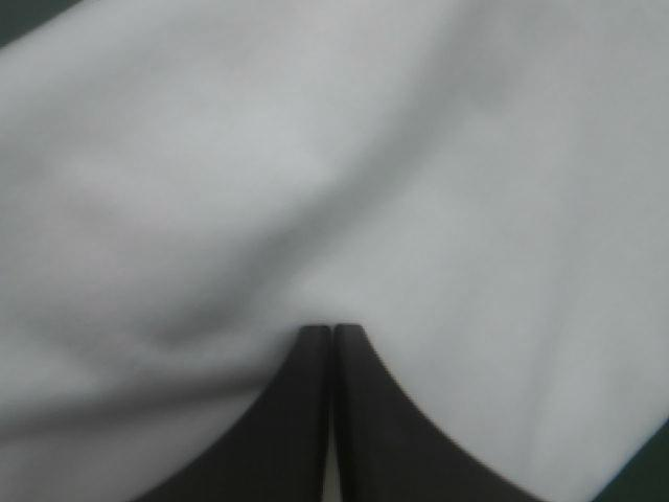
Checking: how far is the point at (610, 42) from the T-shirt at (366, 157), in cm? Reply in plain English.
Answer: The distance is about 7.7 cm.
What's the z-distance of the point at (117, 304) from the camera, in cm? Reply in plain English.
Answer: The point at (117, 304) sits about 10.5 cm away.
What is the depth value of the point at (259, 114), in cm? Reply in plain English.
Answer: It's roughly 11.3 cm from the lens.
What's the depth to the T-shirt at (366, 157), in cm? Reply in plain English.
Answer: About 11.9 cm.
